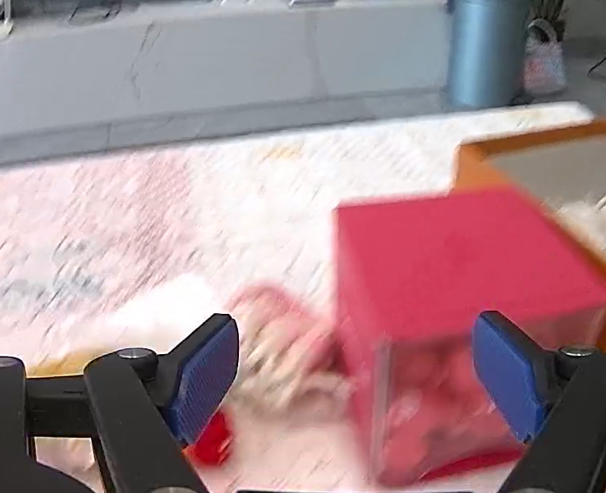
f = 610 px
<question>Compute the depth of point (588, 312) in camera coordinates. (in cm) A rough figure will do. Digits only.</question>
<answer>26</answer>
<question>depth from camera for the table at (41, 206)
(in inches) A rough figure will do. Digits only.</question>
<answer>22</answer>
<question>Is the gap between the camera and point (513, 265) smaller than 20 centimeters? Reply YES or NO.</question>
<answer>NO.</answer>
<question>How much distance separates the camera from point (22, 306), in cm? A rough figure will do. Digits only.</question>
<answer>44</answer>
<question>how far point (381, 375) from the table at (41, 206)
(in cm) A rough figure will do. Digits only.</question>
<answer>42</answer>
